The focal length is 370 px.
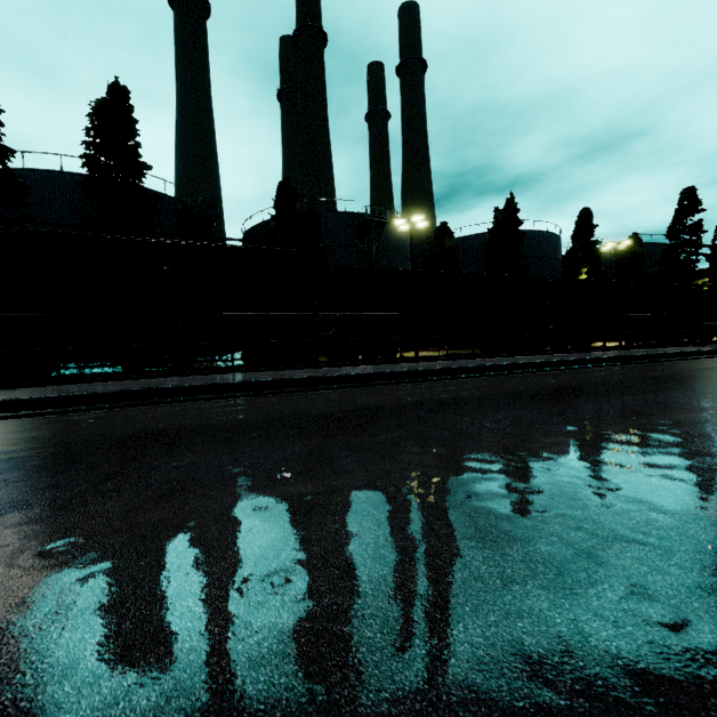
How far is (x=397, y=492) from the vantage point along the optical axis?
6.34 feet

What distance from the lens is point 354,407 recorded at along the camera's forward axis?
5.12 metres

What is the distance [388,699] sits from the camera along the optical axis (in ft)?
2.58

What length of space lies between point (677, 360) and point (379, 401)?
12791mm

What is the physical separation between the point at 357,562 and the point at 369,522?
12.1 inches

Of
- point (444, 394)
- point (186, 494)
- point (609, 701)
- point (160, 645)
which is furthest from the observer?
point (444, 394)

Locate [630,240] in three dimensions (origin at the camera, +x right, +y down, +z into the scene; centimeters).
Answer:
(2498, -1076, 3366)

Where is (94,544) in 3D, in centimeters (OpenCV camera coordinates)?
(-110, 78, 152)

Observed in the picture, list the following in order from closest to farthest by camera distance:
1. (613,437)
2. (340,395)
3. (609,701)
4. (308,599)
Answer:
1. (609,701)
2. (308,599)
3. (613,437)
4. (340,395)

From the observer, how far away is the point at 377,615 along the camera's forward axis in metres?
1.03

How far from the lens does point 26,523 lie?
69.4 inches

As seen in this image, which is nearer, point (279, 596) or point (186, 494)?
point (279, 596)

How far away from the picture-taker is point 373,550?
138 centimetres

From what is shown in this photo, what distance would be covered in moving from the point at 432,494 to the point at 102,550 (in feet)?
4.82

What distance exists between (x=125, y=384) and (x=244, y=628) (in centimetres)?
977

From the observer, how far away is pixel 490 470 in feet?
7.25

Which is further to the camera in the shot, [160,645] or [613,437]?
[613,437]

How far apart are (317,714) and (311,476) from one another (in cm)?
150

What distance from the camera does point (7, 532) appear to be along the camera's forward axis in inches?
65.9

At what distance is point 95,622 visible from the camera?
3.46 feet

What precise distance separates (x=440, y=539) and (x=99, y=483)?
7.02ft

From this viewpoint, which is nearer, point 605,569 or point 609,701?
point 609,701

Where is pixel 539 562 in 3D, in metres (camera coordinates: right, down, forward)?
(0.62, 0.70, 1.26)
